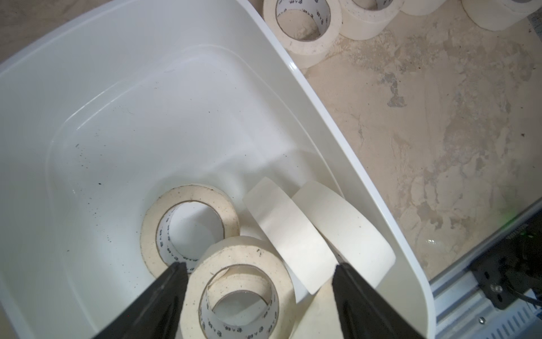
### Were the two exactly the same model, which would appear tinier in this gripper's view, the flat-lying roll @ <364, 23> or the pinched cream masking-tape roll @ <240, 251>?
the flat-lying roll

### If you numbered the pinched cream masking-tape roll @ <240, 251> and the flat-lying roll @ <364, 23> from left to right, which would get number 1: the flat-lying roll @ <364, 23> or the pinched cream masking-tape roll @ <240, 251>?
the pinched cream masking-tape roll

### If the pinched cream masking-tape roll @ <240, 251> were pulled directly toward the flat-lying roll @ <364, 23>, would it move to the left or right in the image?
right

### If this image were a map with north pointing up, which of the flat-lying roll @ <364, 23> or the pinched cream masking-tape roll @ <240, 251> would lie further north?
the flat-lying roll

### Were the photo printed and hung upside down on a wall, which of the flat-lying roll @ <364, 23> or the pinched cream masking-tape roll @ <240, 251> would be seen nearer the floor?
the flat-lying roll

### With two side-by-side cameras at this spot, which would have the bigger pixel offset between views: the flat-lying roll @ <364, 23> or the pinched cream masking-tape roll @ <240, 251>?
the pinched cream masking-tape roll

